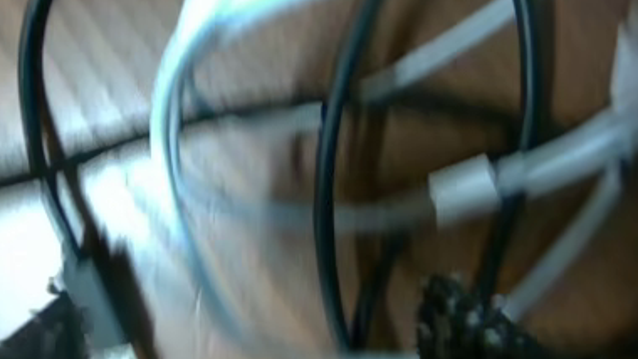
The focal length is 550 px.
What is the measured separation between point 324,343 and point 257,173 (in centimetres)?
5.0

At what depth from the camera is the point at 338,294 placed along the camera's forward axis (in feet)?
0.50

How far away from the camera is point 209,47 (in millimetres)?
142

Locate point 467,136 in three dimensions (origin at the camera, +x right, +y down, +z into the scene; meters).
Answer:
(0.037, -0.011, 0.144)

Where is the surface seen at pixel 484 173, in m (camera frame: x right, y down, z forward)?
(0.041, -0.002, 0.145)

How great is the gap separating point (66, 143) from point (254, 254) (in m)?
0.06

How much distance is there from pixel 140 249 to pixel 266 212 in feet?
0.12

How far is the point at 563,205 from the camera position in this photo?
0.479 feet

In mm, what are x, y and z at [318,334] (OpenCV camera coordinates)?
(-1, 42, 154)

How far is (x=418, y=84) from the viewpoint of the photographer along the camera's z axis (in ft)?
0.47

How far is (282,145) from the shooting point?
0.14 m

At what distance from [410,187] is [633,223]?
54mm

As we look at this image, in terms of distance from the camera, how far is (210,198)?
0.487 ft

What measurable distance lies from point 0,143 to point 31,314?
5.2 cm

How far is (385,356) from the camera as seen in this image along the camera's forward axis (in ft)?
0.51

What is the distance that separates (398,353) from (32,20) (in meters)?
0.14

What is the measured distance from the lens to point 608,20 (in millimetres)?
139

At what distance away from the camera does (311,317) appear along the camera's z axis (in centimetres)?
15.3
